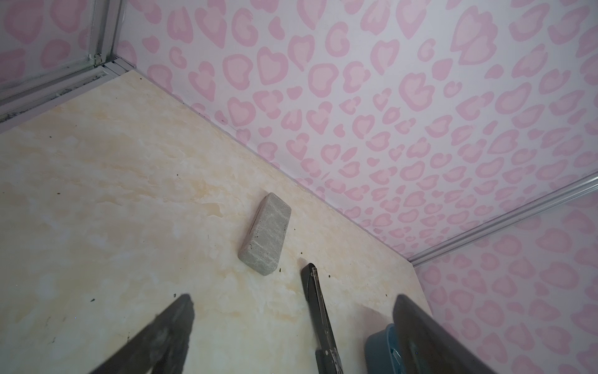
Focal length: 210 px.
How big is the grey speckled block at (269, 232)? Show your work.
True size ≈ 15.5 cm
Edges: (253, 269), (283, 201)
Size in pixels = √((283 - 253)² + (269 - 201)²) = 74 px
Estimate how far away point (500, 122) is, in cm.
54.7
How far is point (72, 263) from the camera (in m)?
0.23
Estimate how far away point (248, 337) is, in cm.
30.8
